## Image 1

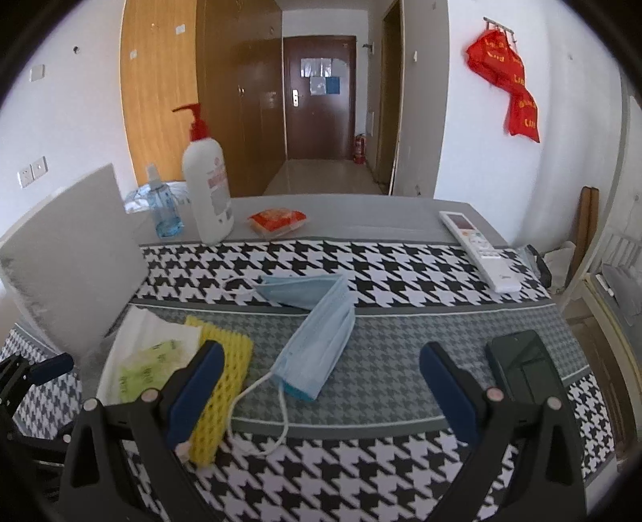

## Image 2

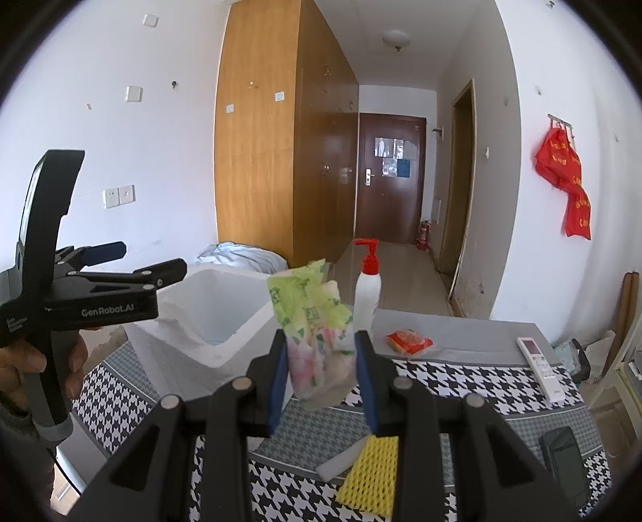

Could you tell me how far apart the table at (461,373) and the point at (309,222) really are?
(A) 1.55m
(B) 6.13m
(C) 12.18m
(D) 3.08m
A

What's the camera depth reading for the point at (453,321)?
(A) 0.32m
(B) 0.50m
B

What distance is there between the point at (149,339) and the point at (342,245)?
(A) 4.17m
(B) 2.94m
B

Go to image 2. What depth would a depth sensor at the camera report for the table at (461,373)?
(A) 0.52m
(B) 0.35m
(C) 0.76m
B

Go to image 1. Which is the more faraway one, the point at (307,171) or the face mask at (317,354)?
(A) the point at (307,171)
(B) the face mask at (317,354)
A

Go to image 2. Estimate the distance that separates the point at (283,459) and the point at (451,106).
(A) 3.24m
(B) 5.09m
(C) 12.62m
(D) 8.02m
A

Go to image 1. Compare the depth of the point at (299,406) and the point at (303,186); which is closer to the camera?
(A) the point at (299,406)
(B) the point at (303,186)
A

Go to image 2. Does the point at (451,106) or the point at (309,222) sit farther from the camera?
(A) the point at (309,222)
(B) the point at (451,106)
B

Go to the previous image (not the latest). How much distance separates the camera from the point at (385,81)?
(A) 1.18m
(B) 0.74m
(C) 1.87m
C

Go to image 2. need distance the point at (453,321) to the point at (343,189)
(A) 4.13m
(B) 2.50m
B

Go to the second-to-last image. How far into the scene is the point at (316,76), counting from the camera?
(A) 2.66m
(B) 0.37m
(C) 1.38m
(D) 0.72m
A

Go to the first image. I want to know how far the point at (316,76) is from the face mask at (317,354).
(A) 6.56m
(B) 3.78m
B

